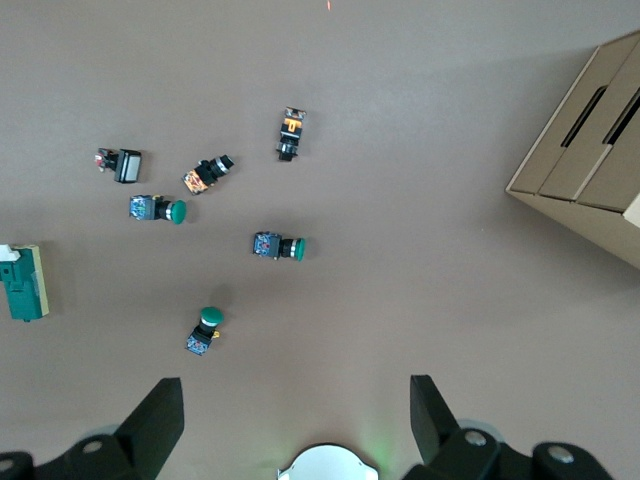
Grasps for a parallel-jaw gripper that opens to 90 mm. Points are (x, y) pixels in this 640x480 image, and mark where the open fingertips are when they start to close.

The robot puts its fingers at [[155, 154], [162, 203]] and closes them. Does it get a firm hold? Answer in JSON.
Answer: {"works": false, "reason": "misses"}

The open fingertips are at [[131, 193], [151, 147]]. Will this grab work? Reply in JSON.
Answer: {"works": false, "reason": "slips"}

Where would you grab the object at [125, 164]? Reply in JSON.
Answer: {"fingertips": [[120, 146], [121, 186]]}

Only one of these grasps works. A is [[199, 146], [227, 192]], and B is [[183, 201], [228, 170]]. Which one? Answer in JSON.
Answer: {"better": "A", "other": "finger_hits_object"}

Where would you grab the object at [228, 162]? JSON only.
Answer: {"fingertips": [[199, 156], [222, 186]]}

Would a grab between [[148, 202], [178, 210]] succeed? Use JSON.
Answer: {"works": false, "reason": "too_narrow"}

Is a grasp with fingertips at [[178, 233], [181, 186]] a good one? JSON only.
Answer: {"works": true}

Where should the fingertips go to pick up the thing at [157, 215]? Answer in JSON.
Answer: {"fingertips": [[160, 223], [162, 189]]}

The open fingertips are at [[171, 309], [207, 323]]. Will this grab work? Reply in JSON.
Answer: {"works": false, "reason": "finger_hits_object"}

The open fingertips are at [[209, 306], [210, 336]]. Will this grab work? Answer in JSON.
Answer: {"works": false, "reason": "finger_hits_object"}

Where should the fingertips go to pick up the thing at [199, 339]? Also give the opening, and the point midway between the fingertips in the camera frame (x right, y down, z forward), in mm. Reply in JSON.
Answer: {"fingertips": [[192, 320], [223, 335]], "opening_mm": 58, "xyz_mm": [-195, 148, 658]}

